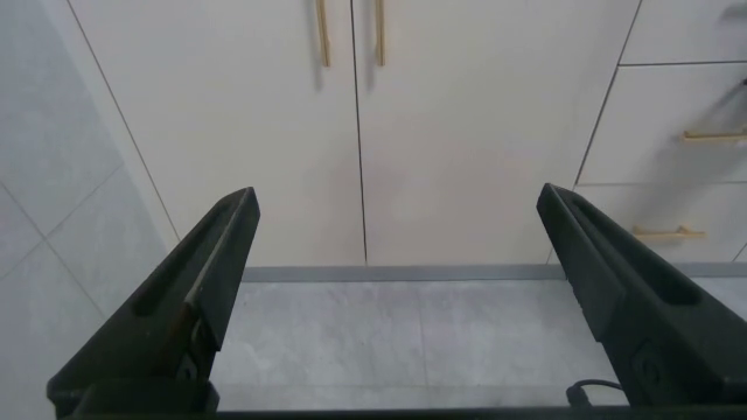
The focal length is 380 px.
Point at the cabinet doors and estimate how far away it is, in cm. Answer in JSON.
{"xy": [467, 128], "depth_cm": 66.2}
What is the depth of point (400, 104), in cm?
63.3
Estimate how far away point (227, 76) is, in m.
0.597
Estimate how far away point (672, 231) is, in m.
0.836
